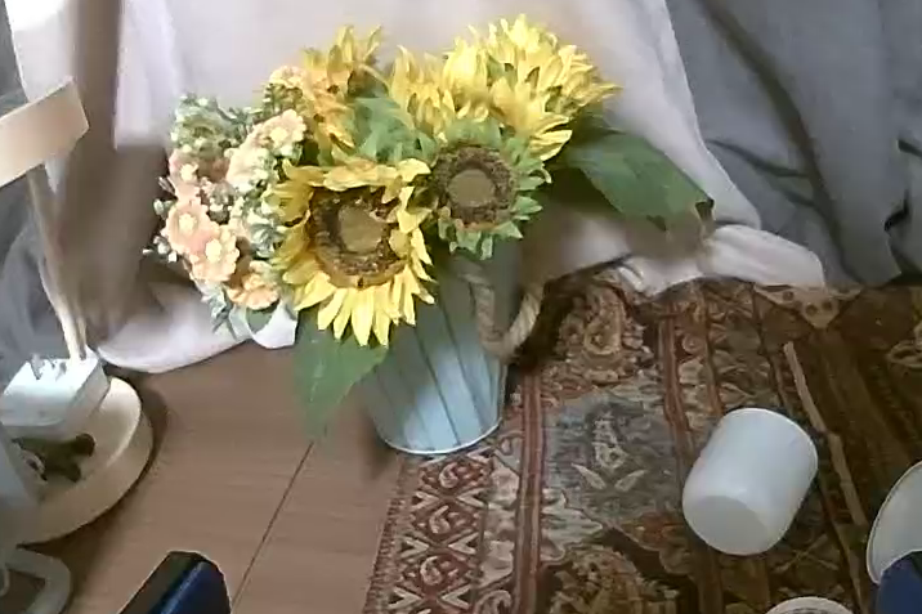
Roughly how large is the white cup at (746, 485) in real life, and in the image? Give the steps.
Physical size ≈ 8.7 cm
Edge pixels: (712, 549), (784, 415)
Size in pixels = √((784 − 712)² + (549 − 415)²) = 152 px
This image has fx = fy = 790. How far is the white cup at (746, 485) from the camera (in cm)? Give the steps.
Depth = focal length × physical size / size in pixels = 790 × 8.7 / 152 = 45.2 cm
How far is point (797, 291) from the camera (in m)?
0.63
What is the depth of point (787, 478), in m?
0.43
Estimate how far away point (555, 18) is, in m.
0.50
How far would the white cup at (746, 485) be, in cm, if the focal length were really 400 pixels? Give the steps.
Depth = focal length × physical size / size in pixels = 400 × 8.7 / 152 = 22.9 cm
